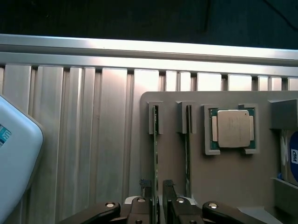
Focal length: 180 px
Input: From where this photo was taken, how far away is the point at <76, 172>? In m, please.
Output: about 0.221m
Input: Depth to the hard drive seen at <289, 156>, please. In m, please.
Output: about 0.203m
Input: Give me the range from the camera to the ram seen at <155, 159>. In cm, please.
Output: about 19.7cm
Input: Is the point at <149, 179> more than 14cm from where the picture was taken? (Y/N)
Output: Y
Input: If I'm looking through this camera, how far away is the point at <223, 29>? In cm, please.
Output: about 111.4cm
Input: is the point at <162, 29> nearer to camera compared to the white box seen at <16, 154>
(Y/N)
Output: N
